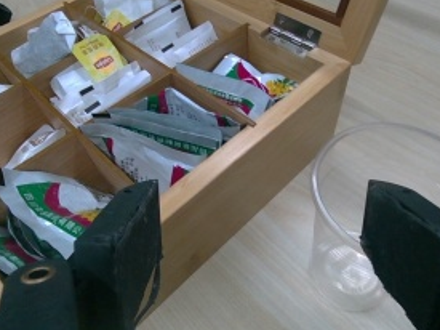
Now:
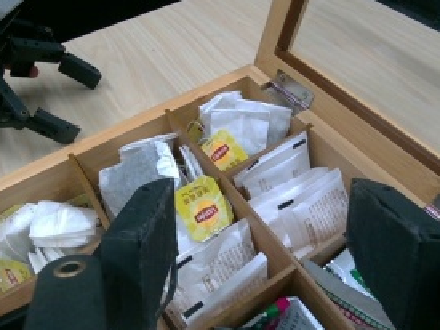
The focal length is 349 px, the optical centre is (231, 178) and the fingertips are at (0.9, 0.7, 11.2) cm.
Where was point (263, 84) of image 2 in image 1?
out of view
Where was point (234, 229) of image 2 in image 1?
[128, 70]
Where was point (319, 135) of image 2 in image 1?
out of view
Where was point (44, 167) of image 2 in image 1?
out of view
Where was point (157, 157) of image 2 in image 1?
[55, 23]
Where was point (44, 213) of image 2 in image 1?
out of view
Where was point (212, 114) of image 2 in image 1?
out of view
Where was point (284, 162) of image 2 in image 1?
[166, 24]
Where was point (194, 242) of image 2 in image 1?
[95, 82]
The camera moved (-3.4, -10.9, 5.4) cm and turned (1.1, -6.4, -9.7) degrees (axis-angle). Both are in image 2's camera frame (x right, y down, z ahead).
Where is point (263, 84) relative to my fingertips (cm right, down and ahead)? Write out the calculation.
Match in image 1: out of view, so can't triangulate
Estimated depth: about 25.5 cm
Right of the camera = (x - centre x) * depth / focal length = (263 - 231) * 25.5 / 349 = 2.3 cm
Down from the camera = (y - centre y) * depth / focal length = (84 - 178) * 25.5 / 349 = -6.9 cm
Offset = (right, down, depth) - fingertips = (2.3, -6.9, 25.5) - (0.9, 0.7, 11.2) = (1.4, -7.6, 14.3) cm
Is that point where the fingertips would close? no
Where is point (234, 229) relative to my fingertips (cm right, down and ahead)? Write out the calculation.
Match in image 1: (128, 70)
Lens distortion: small
With the camera's turn undone = (128, 70) rotated by (-1.1, 6.4, 9.7) degrees = (188, 68)
Parallax in y = 68 - 229 = -161 px
Pixels from centre = 68 - 178 = -110 px
Depth = (focal length * move down - pixels from centre * move ahead) / parallax = (349 * (-10.9) - (-110) * 5.4) / (-161) = (-3804.1 - (-594)) / (-161) = -3210.1 / (-161) = 19.9 cm
Right of the camera = (x - centre x) * depth / focal length = (234 - 231) * 19.9 / 349 = 0.2 cm
Down from the camera = (y - centre y) * depth / focal length = (229 - 178) * 19.9 / 349 = 2.9 cm
Offset = (right, down, depth) - fingertips = (0.2, 2.9, 19.9) - (0.9, 0.7, 11.2) = (-0.7, 2.2, 8.7) cm
Is that point where the fingertips would close? no
